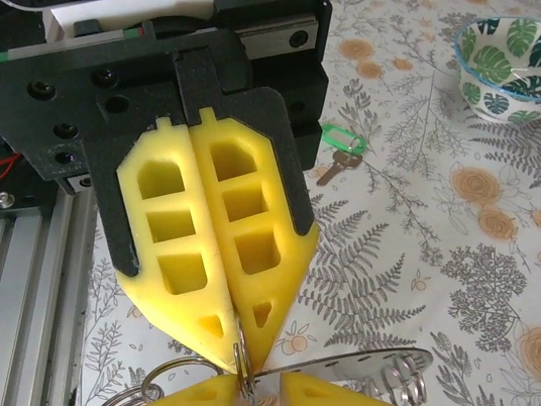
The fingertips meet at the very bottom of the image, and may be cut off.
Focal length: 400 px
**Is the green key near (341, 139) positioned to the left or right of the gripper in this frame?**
To grasp the green key near (341, 139), the jaws have to slide right.

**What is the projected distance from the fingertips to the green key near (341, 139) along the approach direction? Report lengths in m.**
Only counting the approach direction, the green key near (341, 139) is forward of the fingertip plane by 0.302 meters.

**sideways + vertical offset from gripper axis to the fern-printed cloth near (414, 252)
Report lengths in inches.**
To line the gripper up with the fern-printed cloth near (414, 252) in its own frame, it should move 4.8 inches right and 2.5 inches down.

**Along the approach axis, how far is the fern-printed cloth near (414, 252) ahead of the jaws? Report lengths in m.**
The axial distance from the jaws to the fern-printed cloth near (414, 252) is 0.198 meters.

